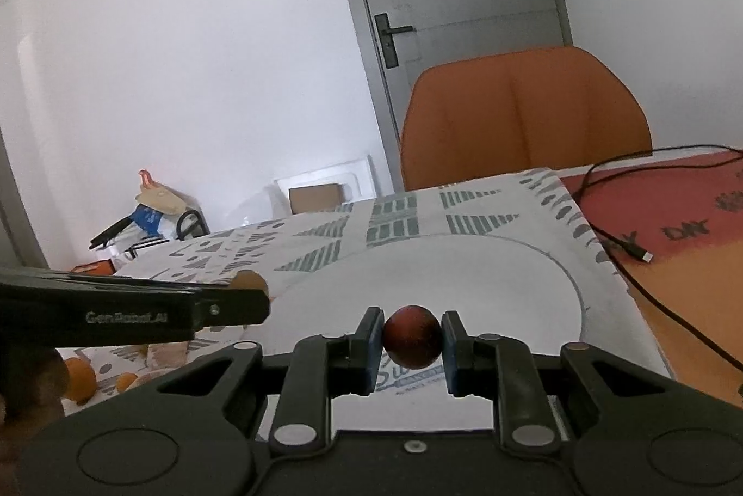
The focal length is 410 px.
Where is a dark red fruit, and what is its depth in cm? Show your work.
Location: (412, 335)
Edges: (390, 358), (435, 317)
Apparent span = √((435 - 390)² + (358 - 317)²) = 61 px
Actual span ≈ 1.9 cm
Distance from the camera = focal length · actual span / apparent span = 410 · 1.9 / 61 = 12.8 cm
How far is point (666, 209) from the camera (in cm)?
35.9
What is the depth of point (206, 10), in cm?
153.3
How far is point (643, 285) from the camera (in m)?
0.27
